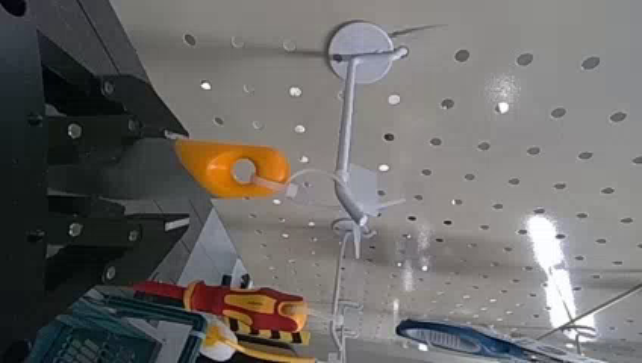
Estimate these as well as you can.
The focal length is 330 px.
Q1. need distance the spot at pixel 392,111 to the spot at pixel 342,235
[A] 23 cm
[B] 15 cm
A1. [B]

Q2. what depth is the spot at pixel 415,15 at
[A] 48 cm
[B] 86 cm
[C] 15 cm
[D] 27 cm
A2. [C]

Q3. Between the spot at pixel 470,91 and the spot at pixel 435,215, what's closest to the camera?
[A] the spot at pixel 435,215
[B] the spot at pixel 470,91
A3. [B]

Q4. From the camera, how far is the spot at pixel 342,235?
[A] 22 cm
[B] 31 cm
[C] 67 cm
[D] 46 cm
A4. [B]

